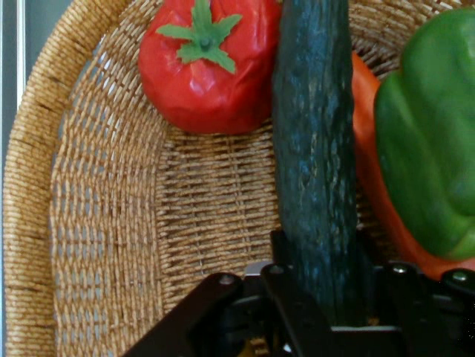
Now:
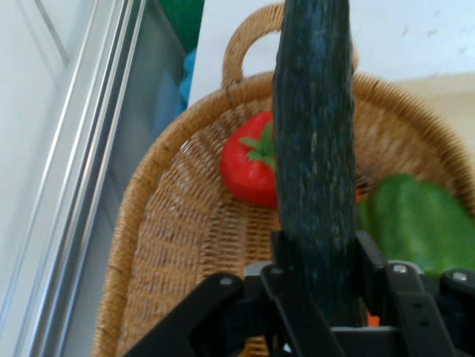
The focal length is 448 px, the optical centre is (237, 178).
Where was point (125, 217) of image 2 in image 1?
[16, 204]
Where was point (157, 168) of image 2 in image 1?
[50, 114]
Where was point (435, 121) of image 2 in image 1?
out of view
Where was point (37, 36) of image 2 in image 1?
out of view
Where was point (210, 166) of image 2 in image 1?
[140, 92]
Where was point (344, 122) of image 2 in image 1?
moved
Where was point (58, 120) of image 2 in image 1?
out of view
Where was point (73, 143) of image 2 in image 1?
out of view
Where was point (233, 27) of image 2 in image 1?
out of view
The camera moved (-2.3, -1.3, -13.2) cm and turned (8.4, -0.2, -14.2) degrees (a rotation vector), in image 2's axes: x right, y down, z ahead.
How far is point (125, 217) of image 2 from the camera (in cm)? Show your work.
Same point in image 1: (16, 204)
Lens distortion: small
Corrected for the turn = (16, 204) rotated by (-8.4, 0.2, 14.2) degrees = (8, 214)
Parallax in x = 8 - 125 = -117 px
Pixels from centre = 8 - 237 = -229 px
Depth = (focal length × move right - pixels from centre × move ahead) / parallax = (448 × (-2.3) - (-229) × (-13.2)) / (-117) = (-1030.4 - 3022.8) / (-117) = -4053.2 / (-117) = 34.6 cm
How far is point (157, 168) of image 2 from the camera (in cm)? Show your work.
Same point in image 1: (50, 114)
Lens distortion: small
Corrected for the turn = (50, 114) rotated by (-8.4, 0.2, 14.2) degrees = (68, 137)
Parallax in x = 68 - 157 = -89 px
Pixels from centre = 68 - 237 = -169 px
Depth = (focal length × move right - pixels from centre × move ahead) / parallax = (448 × (-2.3) - (-169) × (-13.2)) / (-89) = (-1030.4 - 2230.8) / (-89) = -3261.2 / (-89) = 36.6 cm
